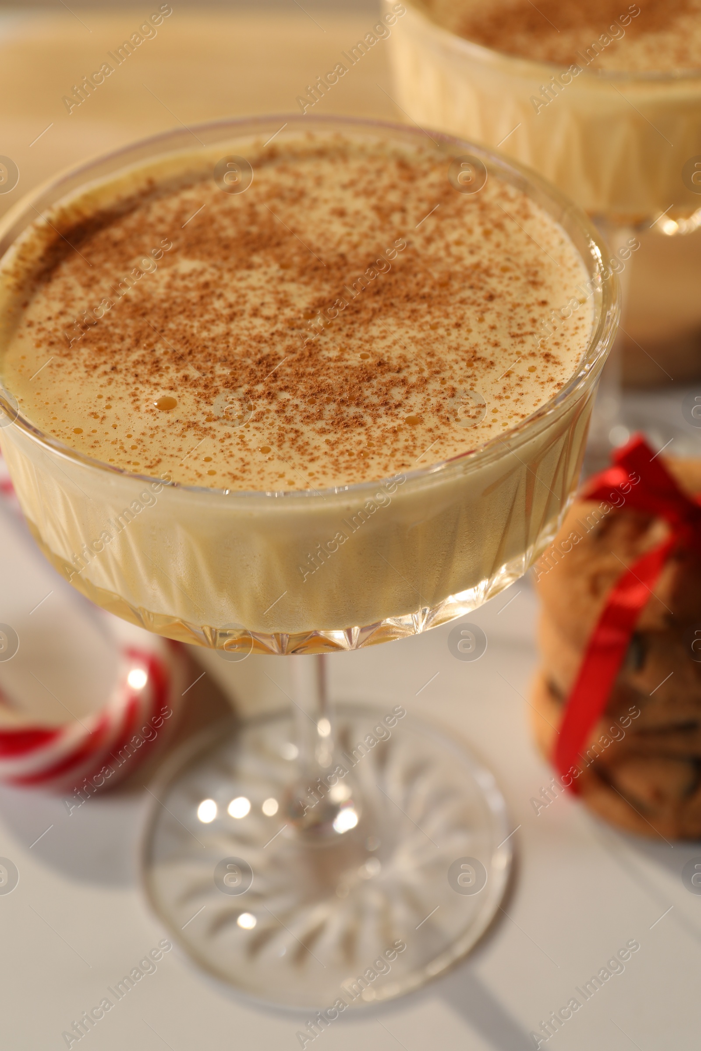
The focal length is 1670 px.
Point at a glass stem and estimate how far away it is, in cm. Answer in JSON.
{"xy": [316, 760], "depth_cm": 30.8}
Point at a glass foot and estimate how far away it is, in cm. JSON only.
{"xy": [335, 882], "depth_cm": 30.4}
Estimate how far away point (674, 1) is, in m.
0.34
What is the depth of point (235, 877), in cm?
30.5
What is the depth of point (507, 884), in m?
0.29
